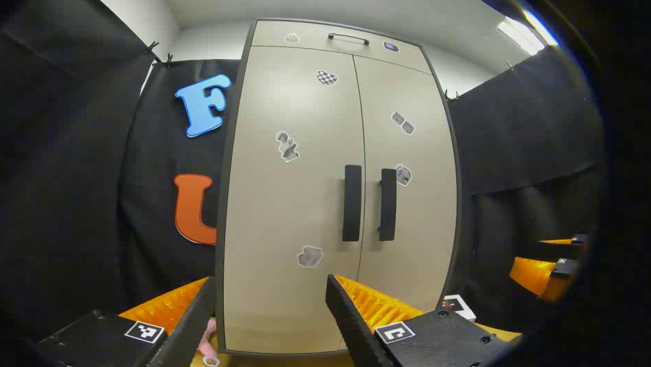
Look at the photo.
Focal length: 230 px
pixel (125, 49) observed depth (inches): 17
pixel (347, 269) depth from viewpoint (inches): 15
range delta pixel (227, 102) minus pixel (428, 112) (inches): 13
camera-to-pixel (270, 286) distance (inches): 14
